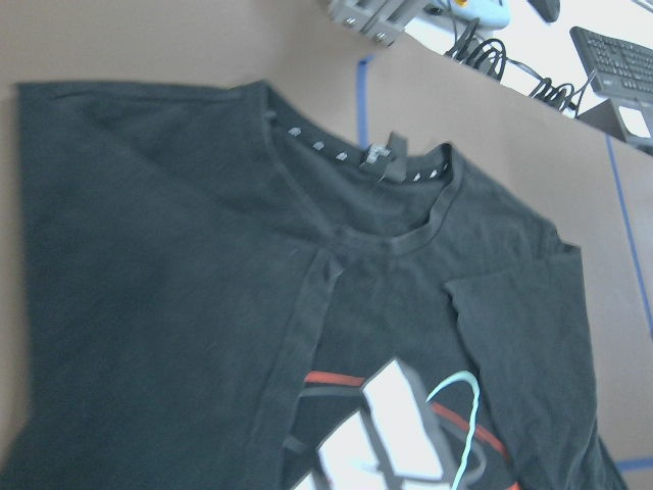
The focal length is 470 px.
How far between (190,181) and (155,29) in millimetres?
112

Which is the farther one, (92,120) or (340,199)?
(340,199)

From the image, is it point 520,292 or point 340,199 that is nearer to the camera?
point 340,199

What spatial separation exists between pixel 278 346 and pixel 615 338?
1.286 ft

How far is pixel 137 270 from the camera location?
10.13 inches

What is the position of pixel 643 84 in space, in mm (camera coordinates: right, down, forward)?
(656, -340, 979)

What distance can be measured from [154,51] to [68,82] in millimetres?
64

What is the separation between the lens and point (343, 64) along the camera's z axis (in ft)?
1.312

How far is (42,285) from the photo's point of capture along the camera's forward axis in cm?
23.1

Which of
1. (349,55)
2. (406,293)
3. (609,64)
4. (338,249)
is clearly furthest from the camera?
(609,64)

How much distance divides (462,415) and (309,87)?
0.905 ft

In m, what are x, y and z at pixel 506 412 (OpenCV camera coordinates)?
(0.140, 0.129, 0.371)

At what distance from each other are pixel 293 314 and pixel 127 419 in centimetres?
11.1

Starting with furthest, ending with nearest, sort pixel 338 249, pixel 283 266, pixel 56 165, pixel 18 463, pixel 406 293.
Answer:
pixel 406 293 > pixel 338 249 > pixel 283 266 > pixel 56 165 > pixel 18 463

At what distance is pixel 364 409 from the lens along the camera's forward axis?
0.308m

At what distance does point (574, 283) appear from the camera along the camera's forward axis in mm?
463

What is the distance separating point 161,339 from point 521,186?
387mm

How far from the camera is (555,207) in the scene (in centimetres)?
50.9

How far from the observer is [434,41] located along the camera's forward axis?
63.3cm

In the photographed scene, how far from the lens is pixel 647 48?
3.506 feet

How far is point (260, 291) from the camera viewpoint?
0.964ft

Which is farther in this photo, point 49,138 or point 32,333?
point 49,138

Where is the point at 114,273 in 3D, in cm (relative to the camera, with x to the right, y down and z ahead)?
(-11.2, 1.3, 25.0)
